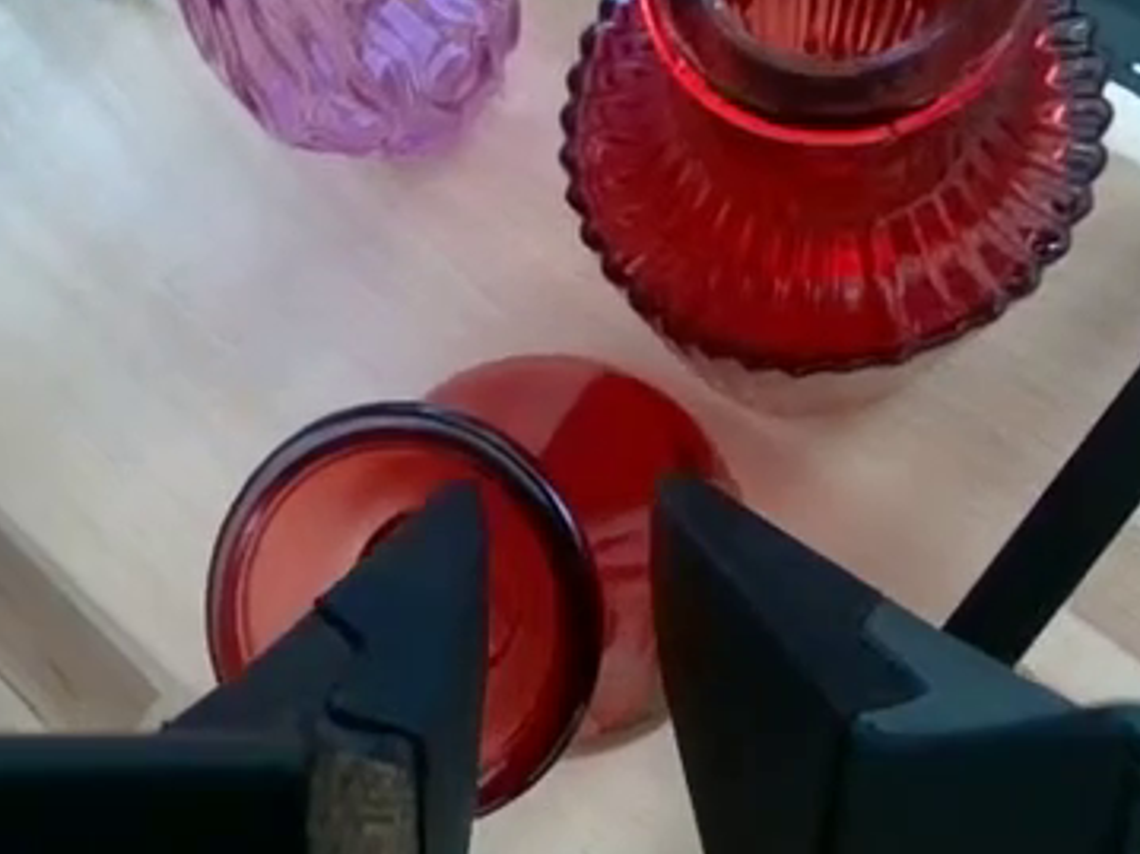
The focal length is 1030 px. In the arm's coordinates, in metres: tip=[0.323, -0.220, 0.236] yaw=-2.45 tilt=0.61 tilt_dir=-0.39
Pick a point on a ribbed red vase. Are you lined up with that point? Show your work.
Ribbed red vase: pixel (833, 71)
Going straight down, the gripper lands at: (567, 515)
Error right in the picture: about 0.028 m
Error up in the picture: about 0.032 m
Picture right, in the arm's axes = (cos(yaw), sin(yaw)) = (cos(-2.45), sin(-2.45)) = (-0.770, -0.638)
Picture up, in the arm's axes = (-sin(yaw), cos(yaw)) = (0.638, -0.770)
Move = error right * picture right + error up * picture up = 0.028 * (-0.770, -0.638) + 0.032 * (0.638, -0.770) = (-0.001, -0.043) m
Goal = tip + move = (0.323, -0.220) + (-0.001, -0.043) = (0.322, -0.263) m
Distance to move = sqrt((-0.001)^2 + (-0.043)^2) = 0.043 m
Lined up (within 0.02 m)? 0.043 >= 0.02, so no
